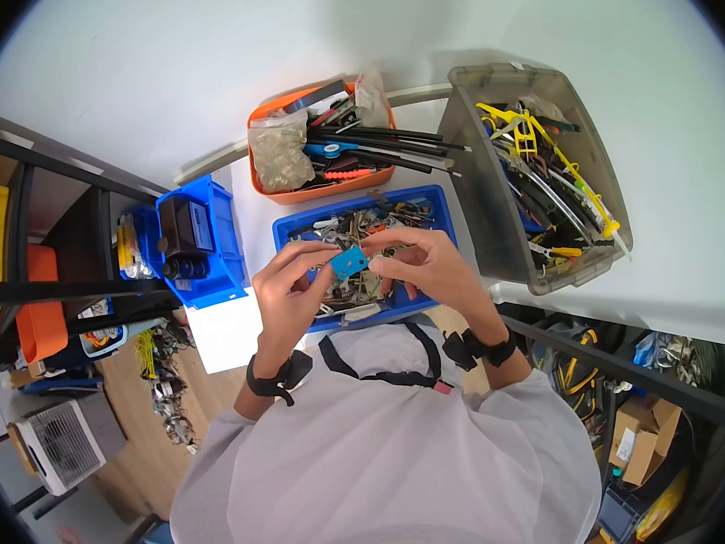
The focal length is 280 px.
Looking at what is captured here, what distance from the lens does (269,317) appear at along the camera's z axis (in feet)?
0.935

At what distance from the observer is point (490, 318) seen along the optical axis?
298mm

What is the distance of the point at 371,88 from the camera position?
509 millimetres

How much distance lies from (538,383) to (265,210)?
76.2 centimetres

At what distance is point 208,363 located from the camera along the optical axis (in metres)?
0.724

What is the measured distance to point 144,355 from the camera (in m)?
1.393

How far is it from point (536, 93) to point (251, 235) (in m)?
0.880

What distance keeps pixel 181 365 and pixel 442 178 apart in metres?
1.840

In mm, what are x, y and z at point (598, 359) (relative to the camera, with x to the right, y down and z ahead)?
(645, 237, 526)

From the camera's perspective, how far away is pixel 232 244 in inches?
28.08

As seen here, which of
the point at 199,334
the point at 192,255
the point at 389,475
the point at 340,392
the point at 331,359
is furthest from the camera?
the point at 199,334

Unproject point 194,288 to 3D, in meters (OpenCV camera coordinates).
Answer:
(-0.507, 0.048, 0.734)

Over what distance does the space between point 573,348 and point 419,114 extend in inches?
33.43

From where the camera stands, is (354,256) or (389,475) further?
(354,256)

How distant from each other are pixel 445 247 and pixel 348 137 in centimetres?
46.3

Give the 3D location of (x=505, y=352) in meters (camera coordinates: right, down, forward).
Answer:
(0.187, 0.105, 0.320)

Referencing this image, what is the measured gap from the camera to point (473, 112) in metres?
0.435

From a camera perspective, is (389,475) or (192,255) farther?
(192,255)

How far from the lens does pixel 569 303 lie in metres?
0.775

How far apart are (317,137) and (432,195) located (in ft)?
1.089

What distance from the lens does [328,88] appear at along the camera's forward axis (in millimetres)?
585

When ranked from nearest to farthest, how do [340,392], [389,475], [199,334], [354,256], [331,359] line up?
1. [389,475]
2. [354,256]
3. [340,392]
4. [331,359]
5. [199,334]

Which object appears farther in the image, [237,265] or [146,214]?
[146,214]
